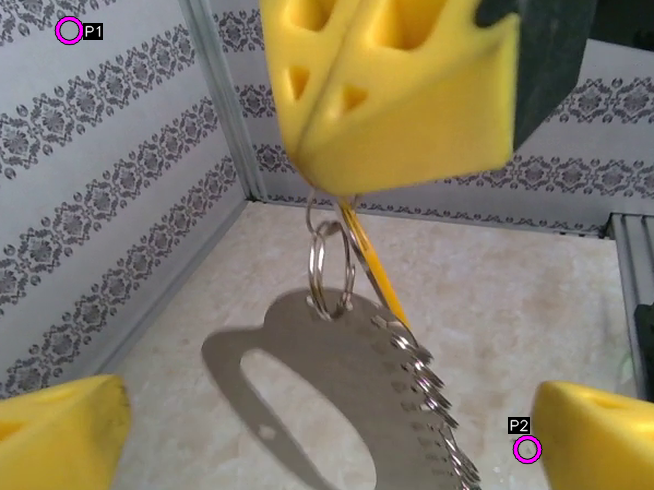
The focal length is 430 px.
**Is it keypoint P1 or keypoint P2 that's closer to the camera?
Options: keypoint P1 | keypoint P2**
keypoint P2

